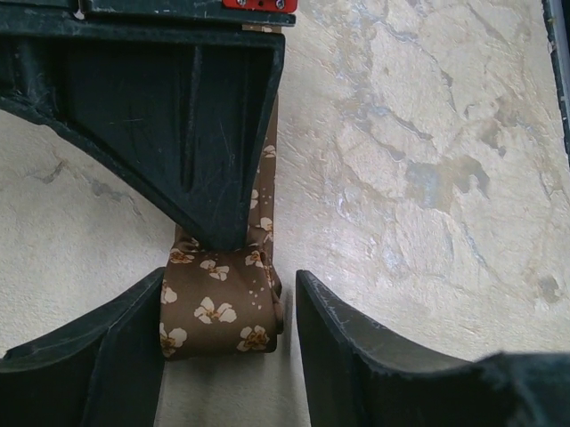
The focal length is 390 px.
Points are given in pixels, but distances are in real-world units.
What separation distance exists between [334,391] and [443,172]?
0.15m

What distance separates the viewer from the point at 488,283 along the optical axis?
0.19m

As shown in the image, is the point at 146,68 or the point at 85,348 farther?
the point at 146,68

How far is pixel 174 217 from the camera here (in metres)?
0.12

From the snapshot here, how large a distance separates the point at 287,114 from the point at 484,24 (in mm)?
149

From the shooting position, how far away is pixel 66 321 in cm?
13.6

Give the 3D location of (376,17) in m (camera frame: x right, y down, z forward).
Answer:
(0.052, -0.112, 0.224)

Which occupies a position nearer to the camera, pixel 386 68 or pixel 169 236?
pixel 169 236

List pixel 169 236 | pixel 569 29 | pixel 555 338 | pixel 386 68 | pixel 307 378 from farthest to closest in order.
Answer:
pixel 569 29 → pixel 386 68 → pixel 555 338 → pixel 169 236 → pixel 307 378

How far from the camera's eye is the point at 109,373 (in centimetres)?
7.8

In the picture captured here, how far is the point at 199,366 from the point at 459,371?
12.2cm

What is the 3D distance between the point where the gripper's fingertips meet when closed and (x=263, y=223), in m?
0.02

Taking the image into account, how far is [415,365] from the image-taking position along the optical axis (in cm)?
6.6

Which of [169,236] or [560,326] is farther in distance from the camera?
[560,326]

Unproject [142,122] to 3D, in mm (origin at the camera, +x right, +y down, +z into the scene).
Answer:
(-38, -24, 99)

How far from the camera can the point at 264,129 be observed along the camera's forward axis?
0.11 meters

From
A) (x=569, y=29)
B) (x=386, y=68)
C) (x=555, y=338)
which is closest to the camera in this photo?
(x=555, y=338)

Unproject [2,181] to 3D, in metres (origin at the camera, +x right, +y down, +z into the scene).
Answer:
(-0.115, -0.013, 0.146)

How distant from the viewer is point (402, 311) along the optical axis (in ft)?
0.56

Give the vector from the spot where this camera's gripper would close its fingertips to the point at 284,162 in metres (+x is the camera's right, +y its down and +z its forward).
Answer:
(0.019, -0.049, 0.033)

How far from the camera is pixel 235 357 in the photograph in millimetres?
148

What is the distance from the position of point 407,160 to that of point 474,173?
0.04 m

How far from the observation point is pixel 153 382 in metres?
0.12

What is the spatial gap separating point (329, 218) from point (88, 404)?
0.13 m

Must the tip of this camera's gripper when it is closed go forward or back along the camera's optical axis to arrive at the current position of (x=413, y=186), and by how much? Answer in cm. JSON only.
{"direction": "forward", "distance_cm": 4.7}

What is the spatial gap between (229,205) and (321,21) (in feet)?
0.47

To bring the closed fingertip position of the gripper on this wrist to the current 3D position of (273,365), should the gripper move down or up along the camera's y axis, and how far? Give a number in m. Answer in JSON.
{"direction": "down", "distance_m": 0.035}
